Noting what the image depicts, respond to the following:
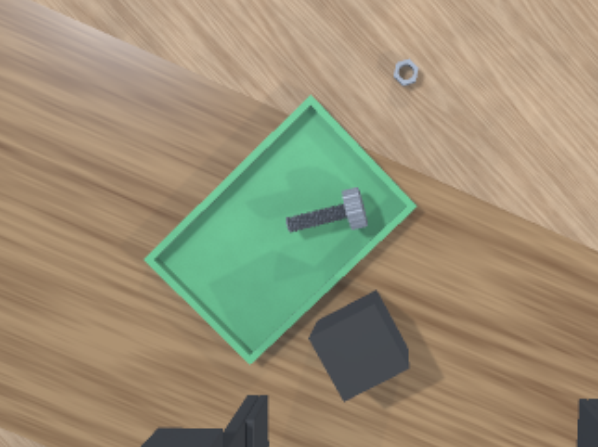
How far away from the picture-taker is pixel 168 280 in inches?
18.55

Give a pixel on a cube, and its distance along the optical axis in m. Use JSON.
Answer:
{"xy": [359, 345], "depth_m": 0.415}

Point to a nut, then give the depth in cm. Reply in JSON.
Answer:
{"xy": [405, 63], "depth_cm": 43.6}

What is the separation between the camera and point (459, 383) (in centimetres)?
45.7

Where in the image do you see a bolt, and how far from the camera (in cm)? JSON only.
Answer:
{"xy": [333, 214], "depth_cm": 43.9}

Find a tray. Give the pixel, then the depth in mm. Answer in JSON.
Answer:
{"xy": [253, 242], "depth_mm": 469}

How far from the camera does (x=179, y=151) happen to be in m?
0.474

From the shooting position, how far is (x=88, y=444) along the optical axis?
50.6 centimetres

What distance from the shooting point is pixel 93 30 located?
1.562ft

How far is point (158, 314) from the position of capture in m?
0.488

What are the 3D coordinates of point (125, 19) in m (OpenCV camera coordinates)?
(-0.121, -0.145, 0.472)

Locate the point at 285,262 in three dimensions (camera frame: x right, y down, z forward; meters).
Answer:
(-0.009, 0.029, 0.466)

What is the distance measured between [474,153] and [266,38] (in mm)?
170

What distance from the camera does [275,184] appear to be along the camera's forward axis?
0.462 metres

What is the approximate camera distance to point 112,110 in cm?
47.9
